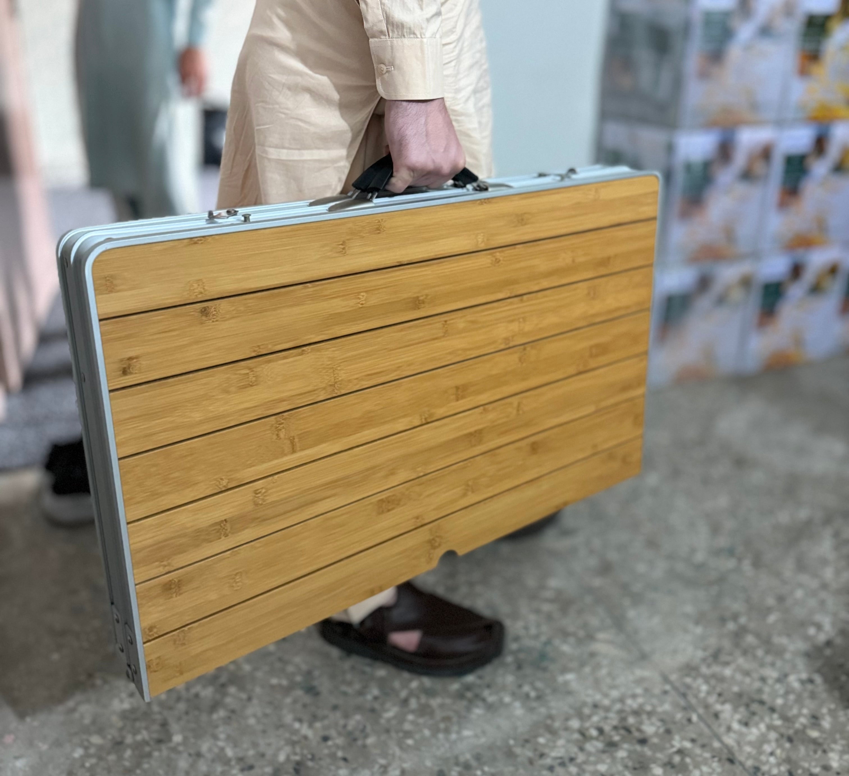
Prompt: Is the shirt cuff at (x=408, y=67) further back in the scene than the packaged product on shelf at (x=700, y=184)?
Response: No

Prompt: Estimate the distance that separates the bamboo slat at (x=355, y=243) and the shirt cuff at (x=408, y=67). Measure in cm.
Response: Approximately 22.9 centimetres

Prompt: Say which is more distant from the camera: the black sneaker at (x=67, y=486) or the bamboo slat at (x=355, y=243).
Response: The black sneaker

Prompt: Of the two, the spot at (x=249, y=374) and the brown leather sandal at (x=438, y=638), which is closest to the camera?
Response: The spot at (x=249, y=374)

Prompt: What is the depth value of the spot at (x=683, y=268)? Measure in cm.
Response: Approximately 281.2 centimetres

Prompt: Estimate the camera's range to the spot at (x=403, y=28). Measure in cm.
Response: Approximately 152.9 centimetres

